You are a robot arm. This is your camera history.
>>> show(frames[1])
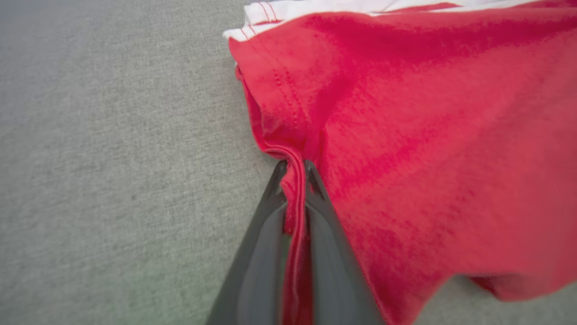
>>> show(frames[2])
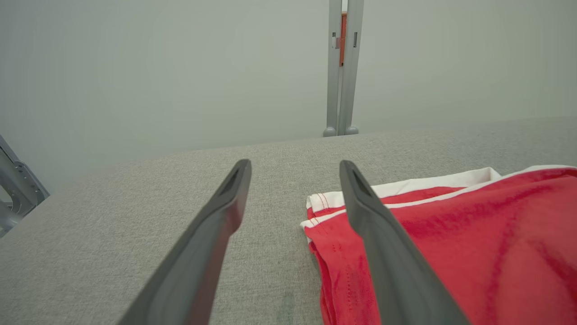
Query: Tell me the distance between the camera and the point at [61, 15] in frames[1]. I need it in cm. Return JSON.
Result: {"value_cm": 16.5}
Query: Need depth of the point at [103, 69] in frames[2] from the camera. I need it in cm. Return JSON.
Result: {"value_cm": 54.4}
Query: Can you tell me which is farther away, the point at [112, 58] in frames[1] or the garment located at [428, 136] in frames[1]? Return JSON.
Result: {"value": "point at [112, 58] in frames[1]"}
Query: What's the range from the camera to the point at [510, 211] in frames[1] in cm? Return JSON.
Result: {"value_cm": 8.7}
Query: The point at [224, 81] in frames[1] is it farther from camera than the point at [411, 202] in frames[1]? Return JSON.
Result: {"value": true}
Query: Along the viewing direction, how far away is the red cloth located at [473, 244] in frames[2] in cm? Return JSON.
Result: {"value_cm": 17.1}
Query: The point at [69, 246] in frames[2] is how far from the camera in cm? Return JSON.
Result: {"value_cm": 21.5}
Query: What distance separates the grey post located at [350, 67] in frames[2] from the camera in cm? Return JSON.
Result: {"value_cm": 59.1}
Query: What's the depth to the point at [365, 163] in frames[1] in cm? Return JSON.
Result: {"value_cm": 9.6}
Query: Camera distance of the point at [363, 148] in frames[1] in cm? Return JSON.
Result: {"value_cm": 10.0}
